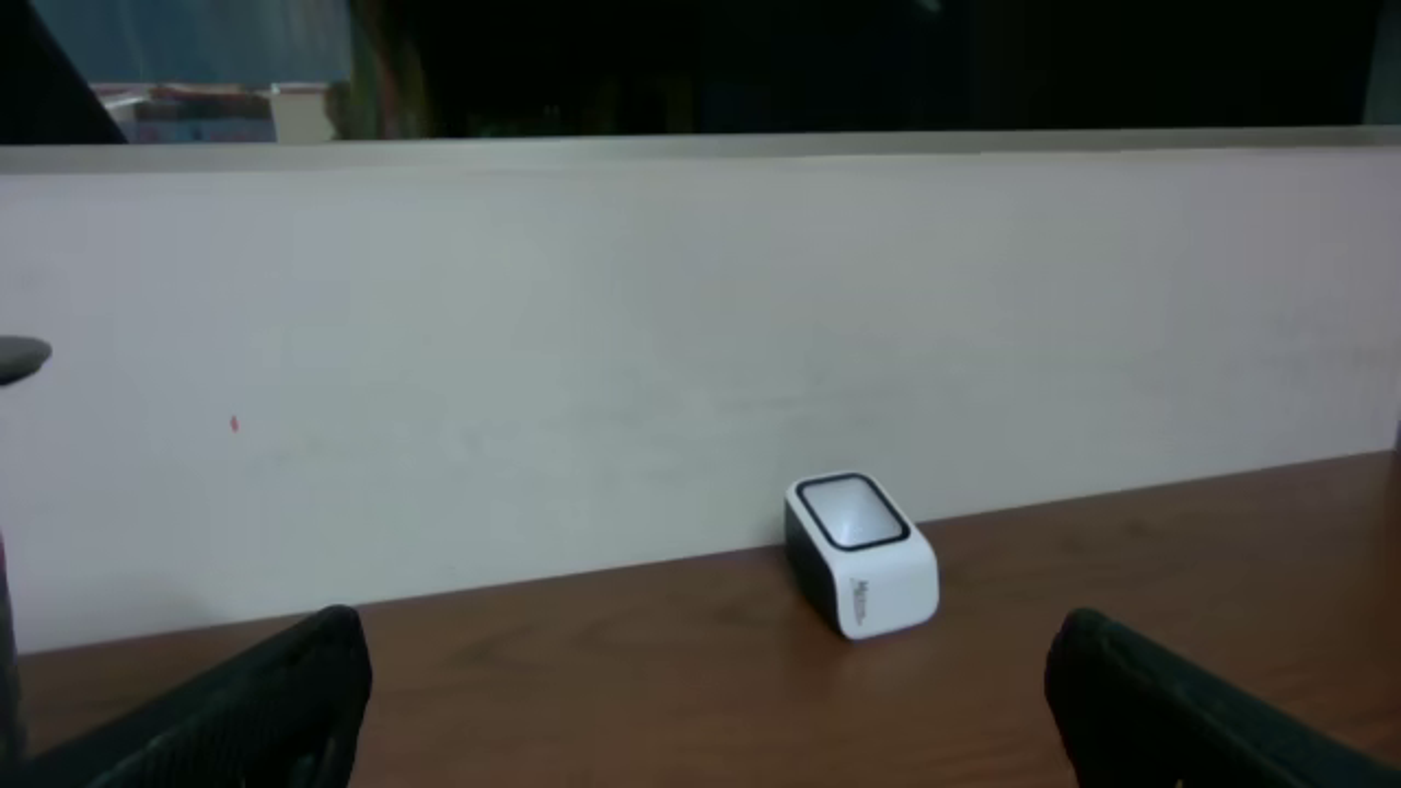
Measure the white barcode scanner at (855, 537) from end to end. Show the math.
True size ≈ 13.3 cm
Edges: (838, 474), (882, 632)
Size in pixels = √((882 − 838)² + (632 − 474)²) = 164 px
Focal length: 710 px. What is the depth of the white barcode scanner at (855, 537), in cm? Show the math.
Distance = focal length × true size / size in pixels = 710 × 13.3 / 164 = 57.6 cm
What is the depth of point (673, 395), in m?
0.629
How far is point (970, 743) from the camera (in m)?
0.429
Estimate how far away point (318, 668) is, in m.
0.087
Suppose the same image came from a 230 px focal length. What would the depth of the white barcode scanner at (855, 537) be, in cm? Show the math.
Distance = focal length × true size / size in pixels = 230 × 13.3 / 164 = 18.7 cm
